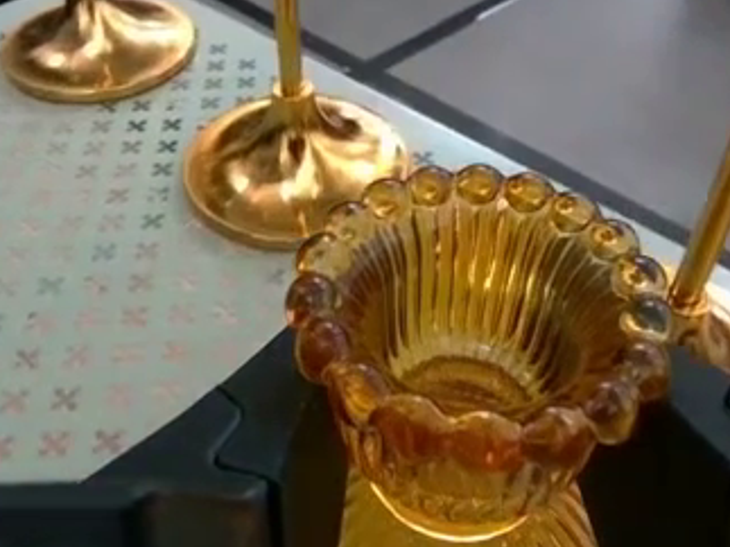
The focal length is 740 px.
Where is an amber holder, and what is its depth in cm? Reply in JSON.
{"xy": [473, 356], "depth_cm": 10.7}
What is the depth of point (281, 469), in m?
0.061
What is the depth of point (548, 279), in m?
0.099
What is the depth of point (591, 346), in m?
0.088
